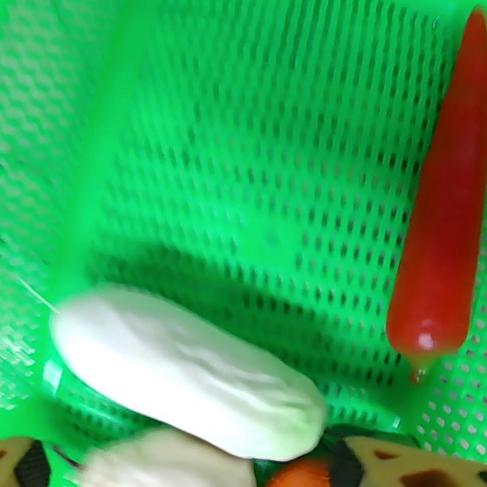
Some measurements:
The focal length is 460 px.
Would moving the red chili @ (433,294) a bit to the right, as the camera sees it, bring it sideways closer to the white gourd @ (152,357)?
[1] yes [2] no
[2]
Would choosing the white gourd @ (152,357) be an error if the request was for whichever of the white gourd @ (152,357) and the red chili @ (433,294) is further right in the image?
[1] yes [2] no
[1]
